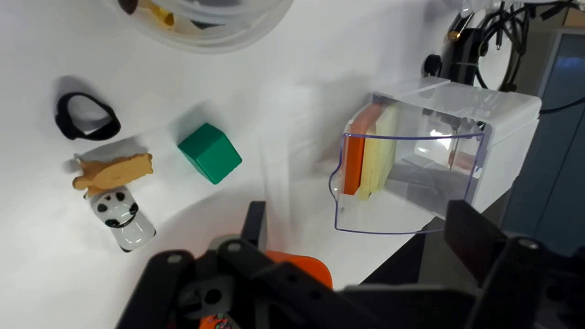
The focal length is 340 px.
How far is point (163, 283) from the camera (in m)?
0.095
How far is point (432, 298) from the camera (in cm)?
9.2
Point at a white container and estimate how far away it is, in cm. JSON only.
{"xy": [514, 142], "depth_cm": 34.4}
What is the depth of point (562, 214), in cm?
347.6
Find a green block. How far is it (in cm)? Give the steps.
Position in the image: (210, 152)
Opposite edges: (193, 131), (228, 173)
Span in pixels = √((228 - 193)² + (173 - 131)²) = 55 px
Physical span ≈ 4.2 cm
Depth = focal length × physical span / span in pixels = 340 × 4.2 / 55 = 26.0 cm
